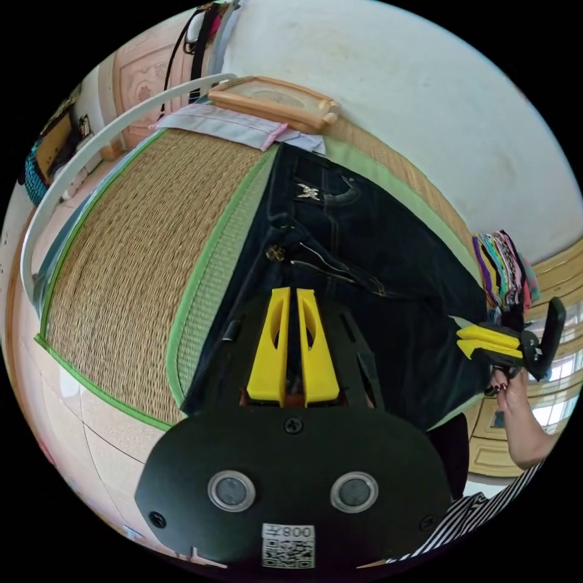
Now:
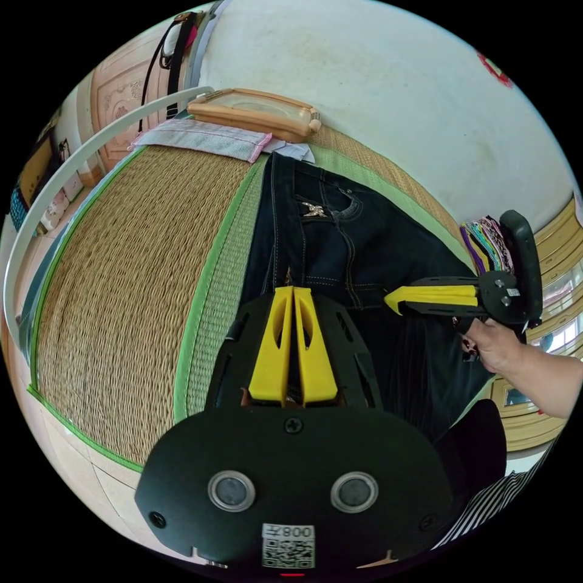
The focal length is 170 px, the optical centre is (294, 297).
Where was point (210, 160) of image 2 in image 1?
[225, 146]
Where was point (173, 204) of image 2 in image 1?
[188, 184]
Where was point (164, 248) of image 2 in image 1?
[177, 221]
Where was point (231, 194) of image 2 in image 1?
[240, 178]
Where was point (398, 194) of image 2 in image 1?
[408, 193]
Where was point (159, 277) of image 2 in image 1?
[170, 245]
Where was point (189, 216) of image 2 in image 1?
[201, 196]
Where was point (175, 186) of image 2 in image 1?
[191, 168]
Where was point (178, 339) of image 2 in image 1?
[180, 296]
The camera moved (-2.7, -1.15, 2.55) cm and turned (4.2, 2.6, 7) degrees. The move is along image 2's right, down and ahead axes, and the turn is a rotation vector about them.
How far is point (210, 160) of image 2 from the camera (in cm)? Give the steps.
In image 1: (225, 146)
Lens distortion: too large to triangulate
Depth by eye ≈ 21.5 cm
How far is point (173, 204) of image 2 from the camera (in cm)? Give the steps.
In image 1: (188, 184)
Lens distortion: too large to triangulate
Depth by eye ≈ 17.2 cm
